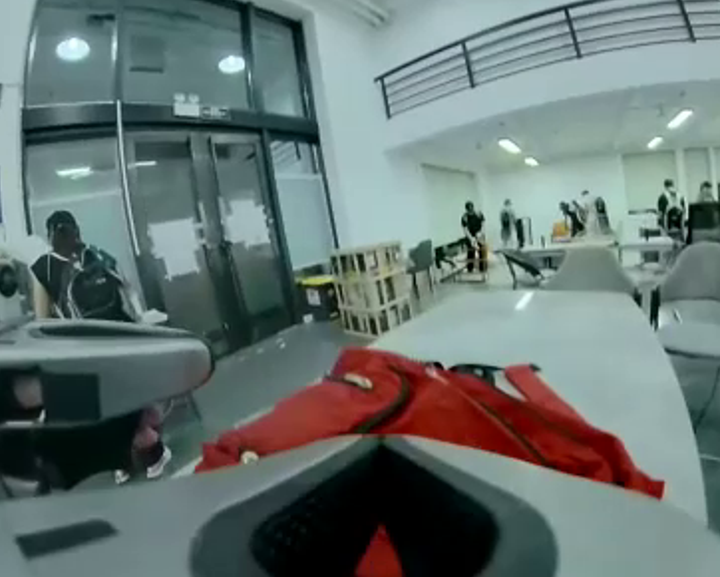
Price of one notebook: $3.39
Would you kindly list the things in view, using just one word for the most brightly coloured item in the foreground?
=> Bag
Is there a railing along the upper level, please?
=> Yes, a dark railing runs along the upper level.
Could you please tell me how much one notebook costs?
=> One notebook costs $3.39.
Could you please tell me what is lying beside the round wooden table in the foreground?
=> The table in the foreground is not round and wooden; it is a long white table with straight sides.
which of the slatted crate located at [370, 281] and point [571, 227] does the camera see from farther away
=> point [571, 227]
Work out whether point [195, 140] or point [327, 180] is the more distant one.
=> point [327, 180]
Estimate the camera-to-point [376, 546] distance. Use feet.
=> 0.6
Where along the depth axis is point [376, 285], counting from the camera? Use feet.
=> 9.3
